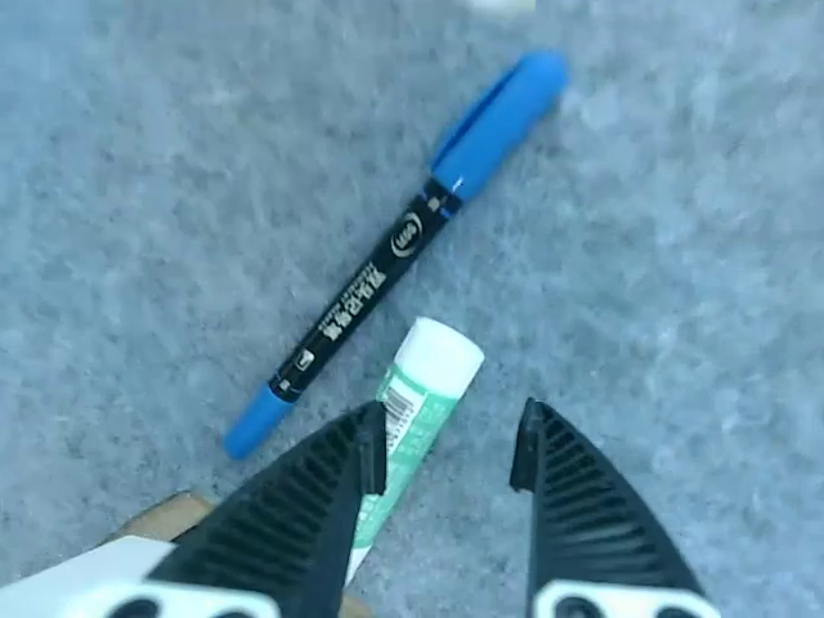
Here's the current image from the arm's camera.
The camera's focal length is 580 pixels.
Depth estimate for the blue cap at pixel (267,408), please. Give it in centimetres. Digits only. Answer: 17
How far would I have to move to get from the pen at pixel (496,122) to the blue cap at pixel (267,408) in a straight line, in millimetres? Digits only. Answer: 102
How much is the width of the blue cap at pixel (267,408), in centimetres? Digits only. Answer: 1
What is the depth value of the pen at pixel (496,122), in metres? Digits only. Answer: 0.15
